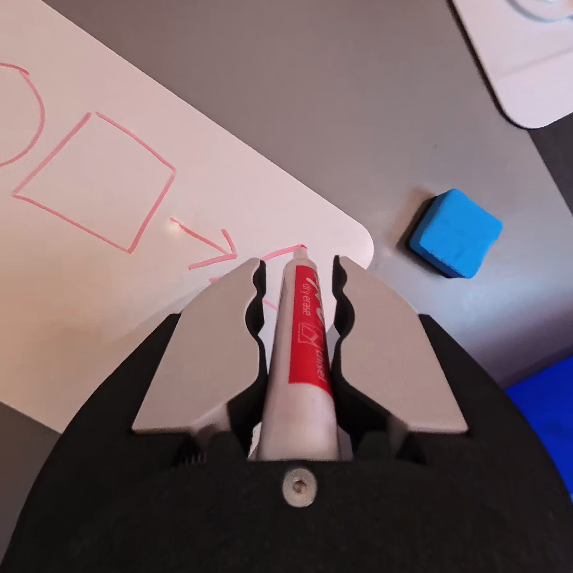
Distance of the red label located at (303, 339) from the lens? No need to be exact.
About 9 centimeters

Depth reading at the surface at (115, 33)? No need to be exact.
About 20 centimeters

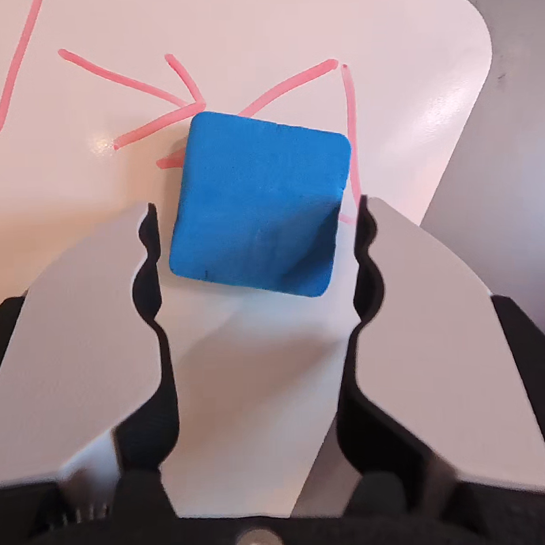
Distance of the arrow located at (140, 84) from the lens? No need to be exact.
About 15 centimeters

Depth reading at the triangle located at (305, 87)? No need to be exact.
About 16 centimeters

